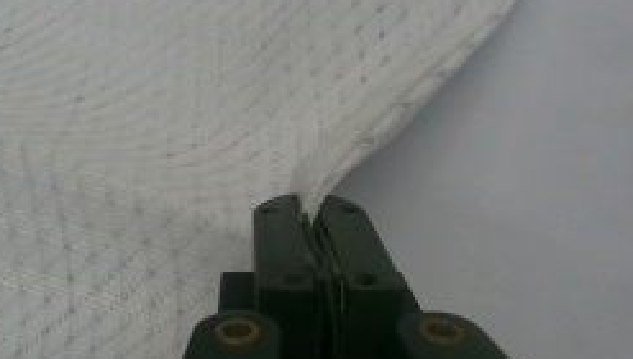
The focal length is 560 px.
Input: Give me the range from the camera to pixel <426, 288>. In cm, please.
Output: ~13.9 cm.
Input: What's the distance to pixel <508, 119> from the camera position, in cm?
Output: ~15.2 cm.
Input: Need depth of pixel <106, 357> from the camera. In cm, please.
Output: ~10.8 cm.
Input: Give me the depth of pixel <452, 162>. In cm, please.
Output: ~14.9 cm.
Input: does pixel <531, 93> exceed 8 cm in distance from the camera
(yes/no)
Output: Yes.
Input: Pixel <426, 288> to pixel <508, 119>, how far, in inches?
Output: ~2.0 in.
